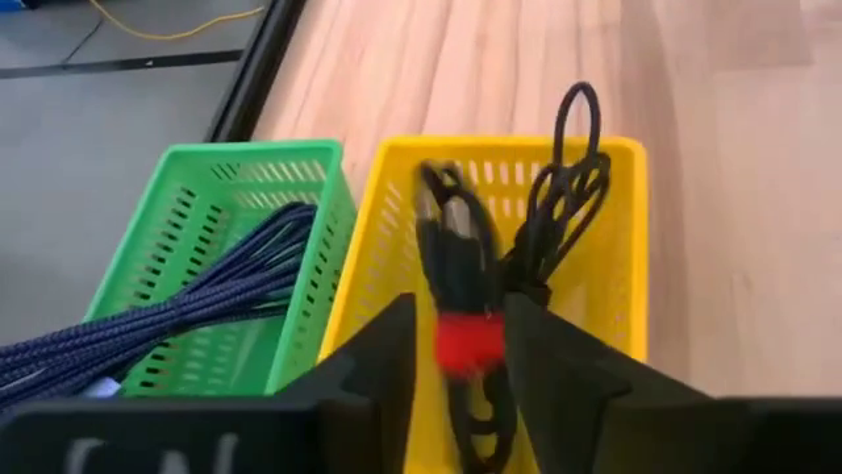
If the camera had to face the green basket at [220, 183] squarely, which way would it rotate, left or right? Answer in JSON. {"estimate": "left"}
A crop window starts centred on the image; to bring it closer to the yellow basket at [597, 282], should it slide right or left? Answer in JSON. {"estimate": "right"}
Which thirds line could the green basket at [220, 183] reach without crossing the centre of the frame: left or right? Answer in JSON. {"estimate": "left"}
